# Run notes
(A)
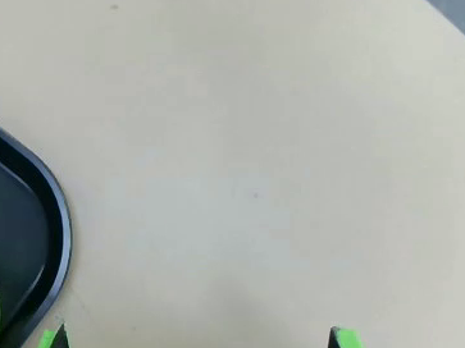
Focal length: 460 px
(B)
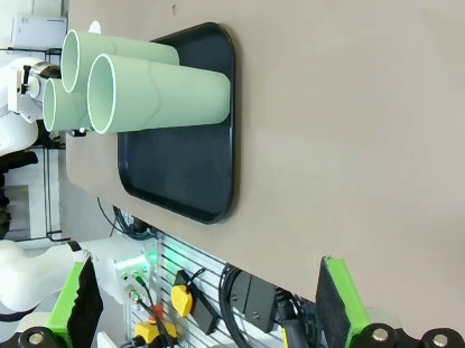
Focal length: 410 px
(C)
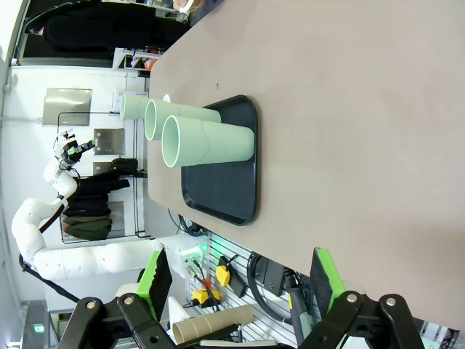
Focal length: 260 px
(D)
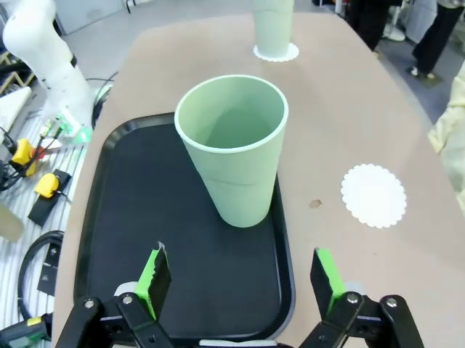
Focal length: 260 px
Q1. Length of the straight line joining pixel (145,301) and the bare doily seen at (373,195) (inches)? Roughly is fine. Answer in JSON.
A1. {"value_in": 12}

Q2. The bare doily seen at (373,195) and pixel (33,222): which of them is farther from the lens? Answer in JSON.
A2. {"value": "pixel (33,222)"}

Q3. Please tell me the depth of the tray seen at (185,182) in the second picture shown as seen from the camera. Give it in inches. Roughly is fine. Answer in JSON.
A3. {"value_in": 23}

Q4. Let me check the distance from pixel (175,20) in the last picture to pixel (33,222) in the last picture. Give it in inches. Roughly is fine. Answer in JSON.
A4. {"value_in": 113}

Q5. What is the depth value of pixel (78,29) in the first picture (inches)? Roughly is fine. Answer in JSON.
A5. {"value_in": 10}

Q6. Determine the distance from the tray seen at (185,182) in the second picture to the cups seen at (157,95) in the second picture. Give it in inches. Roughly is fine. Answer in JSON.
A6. {"value_in": 8}

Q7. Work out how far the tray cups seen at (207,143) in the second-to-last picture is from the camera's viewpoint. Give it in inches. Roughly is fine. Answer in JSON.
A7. {"value_in": 17}

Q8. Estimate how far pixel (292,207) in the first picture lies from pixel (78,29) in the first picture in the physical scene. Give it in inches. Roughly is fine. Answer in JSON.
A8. {"value_in": 7}

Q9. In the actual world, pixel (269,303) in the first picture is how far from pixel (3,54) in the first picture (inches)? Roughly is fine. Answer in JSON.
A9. {"value_in": 9}

